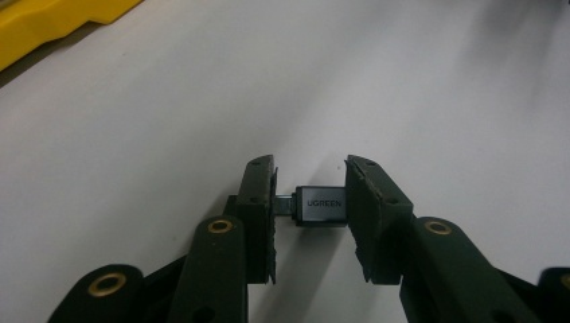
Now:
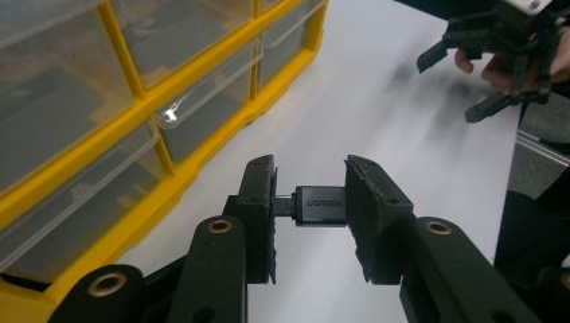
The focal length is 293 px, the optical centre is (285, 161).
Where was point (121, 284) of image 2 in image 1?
on the gripper
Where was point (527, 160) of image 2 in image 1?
out of view
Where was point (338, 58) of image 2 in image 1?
out of view
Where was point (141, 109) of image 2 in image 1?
out of view
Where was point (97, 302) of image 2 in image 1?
on the gripper
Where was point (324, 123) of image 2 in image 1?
[239, 39]
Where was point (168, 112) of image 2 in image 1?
out of view
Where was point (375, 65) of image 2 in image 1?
out of view
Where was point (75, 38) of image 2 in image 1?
out of view
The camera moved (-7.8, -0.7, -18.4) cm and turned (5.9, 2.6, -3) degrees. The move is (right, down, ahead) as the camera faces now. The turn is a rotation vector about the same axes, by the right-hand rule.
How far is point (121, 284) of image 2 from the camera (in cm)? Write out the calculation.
Same point in image 1: it moves with the camera, so can't triangulate
Estimated depth ≈ 5.5 cm
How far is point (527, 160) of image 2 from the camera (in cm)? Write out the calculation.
Same point in image 1: out of view, so can't triangulate
Estimated depth ≈ 123.5 cm
